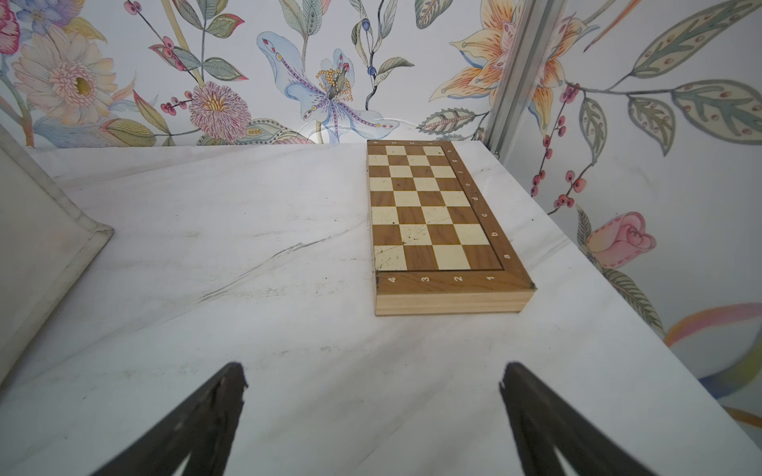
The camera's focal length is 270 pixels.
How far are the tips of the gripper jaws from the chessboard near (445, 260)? ~140 millimetres.
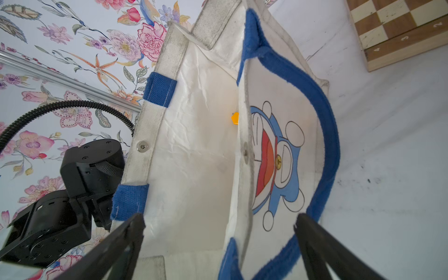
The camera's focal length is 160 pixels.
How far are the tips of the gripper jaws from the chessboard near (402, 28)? ~319 millimetres.
